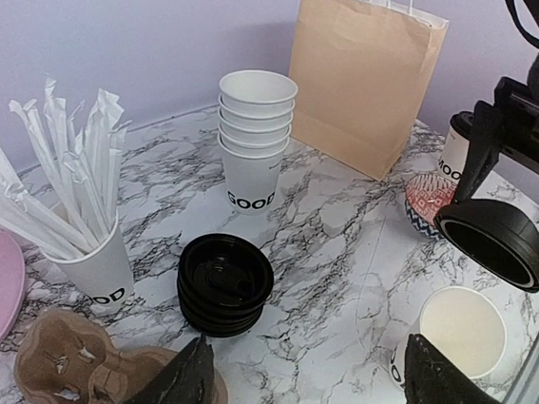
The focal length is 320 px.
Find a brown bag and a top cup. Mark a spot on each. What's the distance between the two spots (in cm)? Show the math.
Brown bag: pixel (366, 50), depth ≈ 42.3 cm
Top cup: pixel (275, 86), depth ≈ 36.1 cm
Difference in the image plane ≈ 14.4 cm
Depth difference = 42.3 − 36.1 = 6.2 cm
Total distance = √(difference in the image plane² + depth difference²) = √(14.4² + 6.2²) = 15.7 cm
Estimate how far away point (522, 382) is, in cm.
28.6
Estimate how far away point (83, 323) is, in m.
0.240
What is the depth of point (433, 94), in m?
0.755
